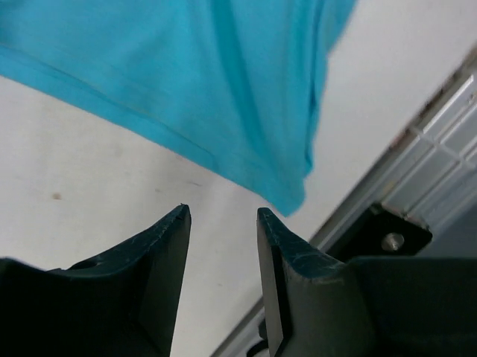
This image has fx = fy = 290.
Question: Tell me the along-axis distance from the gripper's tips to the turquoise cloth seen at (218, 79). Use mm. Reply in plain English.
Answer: Moving straight along its axis, the tool tip reaches the level of the turquoise cloth after 86 mm.

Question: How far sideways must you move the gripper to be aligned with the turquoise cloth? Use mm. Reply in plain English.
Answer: The horizontal offset in the image from the tool tip to the turquoise cloth is 5 mm to the left.

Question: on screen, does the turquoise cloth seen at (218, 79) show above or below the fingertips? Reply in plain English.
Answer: In the frame, the turquoise cloth seen at (218, 79) is above the fingertips.

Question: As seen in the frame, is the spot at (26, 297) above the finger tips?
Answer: No.

